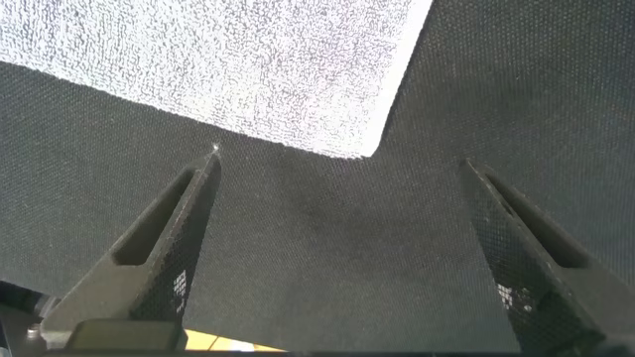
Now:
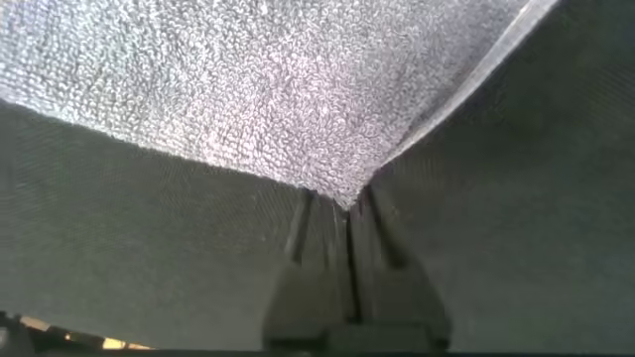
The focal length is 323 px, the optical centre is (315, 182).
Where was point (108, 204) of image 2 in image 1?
[133, 175]
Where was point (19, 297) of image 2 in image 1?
[57, 274]
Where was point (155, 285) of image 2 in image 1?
hidden
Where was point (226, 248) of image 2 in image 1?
[229, 209]
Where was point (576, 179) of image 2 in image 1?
[503, 121]
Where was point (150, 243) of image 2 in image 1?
hidden
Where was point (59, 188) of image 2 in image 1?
[95, 163]
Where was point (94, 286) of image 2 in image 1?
hidden
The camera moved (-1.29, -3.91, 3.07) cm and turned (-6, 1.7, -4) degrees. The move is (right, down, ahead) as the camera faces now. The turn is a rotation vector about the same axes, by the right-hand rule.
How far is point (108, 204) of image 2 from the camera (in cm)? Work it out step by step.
Same point in image 1: (133, 175)
Lens distortion: small
Corrected for the turn = (133, 175) rotated by (6, -1.7, 4) degrees = (120, 127)
Disparity in y = 127 − 204 = -77 px
Pixels from centre = 127 − 182 = -55 px
Depth = (focal length × move down − pixels from centre × move ahead) ÷ disparity = (323 × (-3.91) − (-55) × 3.07) ÷ (-77) = (-1262.93 − (-168.85)) ÷ (-77) = -1094.08 ÷ (-77) = 14.2 cm
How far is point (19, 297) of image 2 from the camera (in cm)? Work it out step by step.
Same point in image 1: (57, 274)
Lens distortion: small
Corrected for the turn = (57, 274) rotated by (6, -1.7, 4) degrees = (42, 222)
Disparity in y = 222 − 297 = -75 px
Pixels from centre = 222 − 182 = 40 px
Depth = (focal length × move down − pixels from centre × move ahead) ÷ disparity = (323 × (-3.91) − 40 × 3.07) ÷ (-75) = (-1262.93 − 122.8) ÷ (-75) = -1385.73 ÷ (-75) = 18.5 cm
